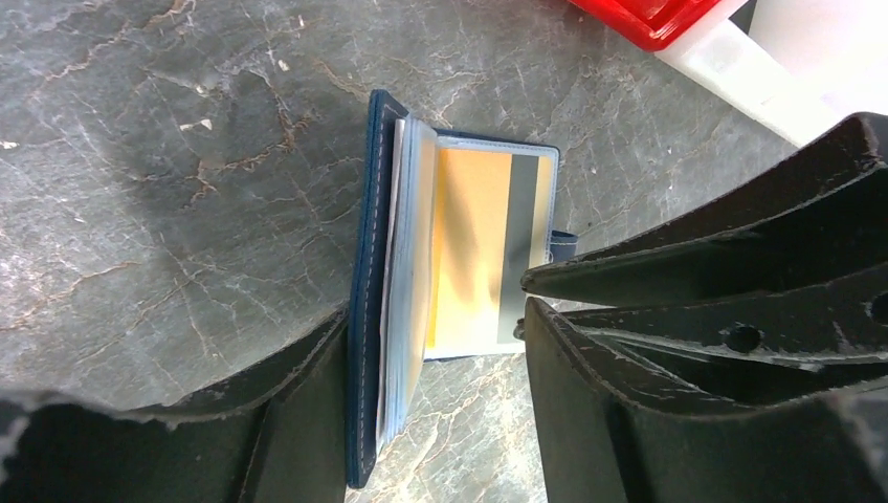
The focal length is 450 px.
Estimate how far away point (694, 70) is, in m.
0.227
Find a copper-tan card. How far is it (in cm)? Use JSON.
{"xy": [494, 183], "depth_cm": 19.2}
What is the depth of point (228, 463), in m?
0.061
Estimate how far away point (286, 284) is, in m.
0.166
